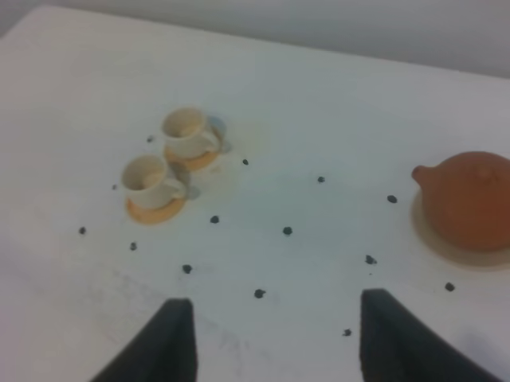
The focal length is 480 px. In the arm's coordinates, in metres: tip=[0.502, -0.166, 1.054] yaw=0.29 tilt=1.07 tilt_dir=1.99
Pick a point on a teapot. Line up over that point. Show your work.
Teapot: at (474, 199)
Spot straight below the gripper: below the image
Error right in the image: about 0.133 m
Error up in the image: about 0.183 m
Image right, in the arm's axes = (cos(yaw), sin(yaw)) = (cos(0.29), sin(0.29)) = (0.958, 0.286)
Image up, in the arm's axes = (-sin(yaw), cos(yaw)) = (-0.286, 0.958)
Move = error right * image right + error up * image up = 0.133 * (0.958, 0.286) + 0.183 * (-0.286, 0.958) = (0.075, 0.213) m
Goal = tip + move = (0.502, -0.166) + (0.075, 0.213) = (0.577, 0.047) m
Distance to move = sqrt(0.075^2 + 0.213^2) = 0.226 m
Lined up to begin with (within 0.02 m)? 0.226 >= 0.02, so no
